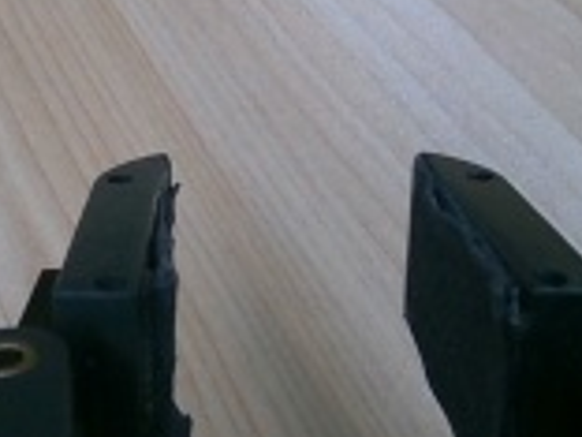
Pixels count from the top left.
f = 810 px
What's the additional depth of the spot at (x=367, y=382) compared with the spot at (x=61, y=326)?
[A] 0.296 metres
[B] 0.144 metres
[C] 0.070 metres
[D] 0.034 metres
C
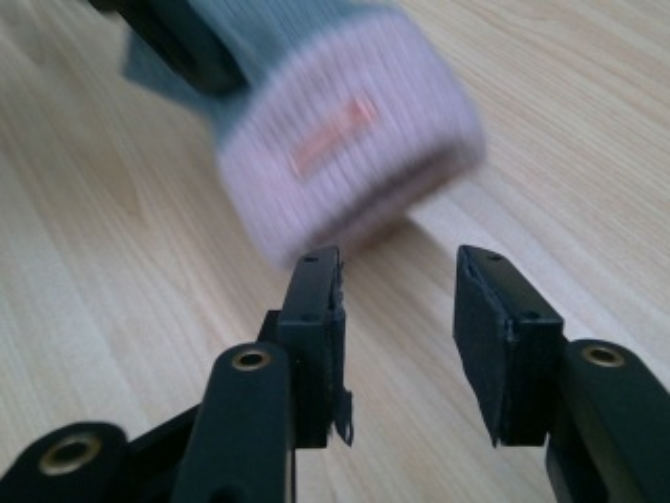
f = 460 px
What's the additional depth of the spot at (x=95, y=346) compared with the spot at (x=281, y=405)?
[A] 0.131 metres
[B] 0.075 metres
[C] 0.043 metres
A
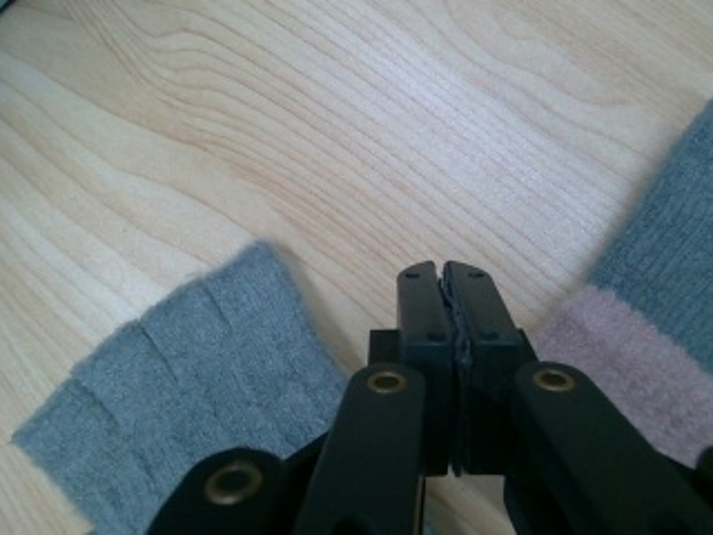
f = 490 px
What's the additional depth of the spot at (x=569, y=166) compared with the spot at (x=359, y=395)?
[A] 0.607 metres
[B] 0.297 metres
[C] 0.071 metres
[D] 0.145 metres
C
